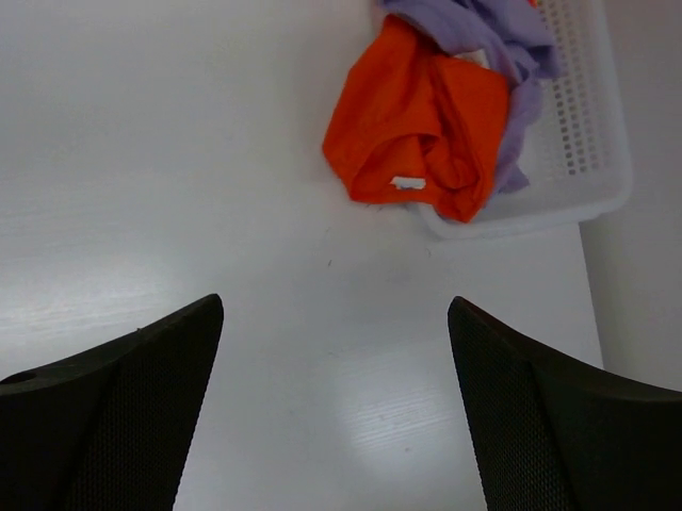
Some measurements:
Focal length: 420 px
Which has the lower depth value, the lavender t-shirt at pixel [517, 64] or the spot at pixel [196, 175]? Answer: the lavender t-shirt at pixel [517, 64]
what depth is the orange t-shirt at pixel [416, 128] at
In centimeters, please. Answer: 35.7 cm
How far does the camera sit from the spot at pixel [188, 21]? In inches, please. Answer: 16.7 in
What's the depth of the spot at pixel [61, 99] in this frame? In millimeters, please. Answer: 387 mm
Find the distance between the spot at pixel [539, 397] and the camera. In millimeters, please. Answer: 78 mm
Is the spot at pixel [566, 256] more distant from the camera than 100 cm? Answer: nope
